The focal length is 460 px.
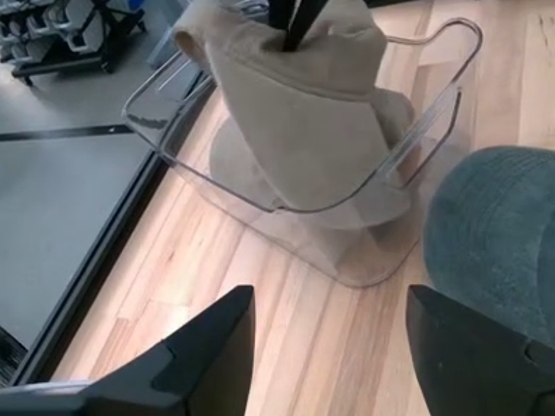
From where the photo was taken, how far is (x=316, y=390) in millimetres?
280

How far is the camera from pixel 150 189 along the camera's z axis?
482mm

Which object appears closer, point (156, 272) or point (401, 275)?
point (401, 275)

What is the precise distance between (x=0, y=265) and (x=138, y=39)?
175.2 centimetres

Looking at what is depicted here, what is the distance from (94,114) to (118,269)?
253.3 cm

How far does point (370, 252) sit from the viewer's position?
32.7 cm

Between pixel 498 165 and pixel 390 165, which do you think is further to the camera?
pixel 498 165

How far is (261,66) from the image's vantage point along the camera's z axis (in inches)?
10.05

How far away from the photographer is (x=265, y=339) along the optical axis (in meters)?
0.317

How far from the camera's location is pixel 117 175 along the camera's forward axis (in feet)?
7.308

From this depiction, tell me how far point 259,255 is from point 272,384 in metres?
0.107

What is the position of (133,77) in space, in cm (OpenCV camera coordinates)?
(-86.5, -78.3, 279.8)

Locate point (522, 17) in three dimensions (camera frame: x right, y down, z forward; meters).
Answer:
(0.227, -0.177, 0.420)

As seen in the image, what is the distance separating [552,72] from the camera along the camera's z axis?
1.198 feet

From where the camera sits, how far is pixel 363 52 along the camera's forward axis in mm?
256

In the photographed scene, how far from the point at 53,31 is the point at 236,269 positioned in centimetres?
310.2

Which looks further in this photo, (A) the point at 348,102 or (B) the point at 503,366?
(A) the point at 348,102

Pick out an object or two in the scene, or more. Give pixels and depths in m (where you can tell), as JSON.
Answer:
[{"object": "clear bin", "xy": [451, 70]}, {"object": "beige hat", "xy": [303, 107], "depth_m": 0.255}]
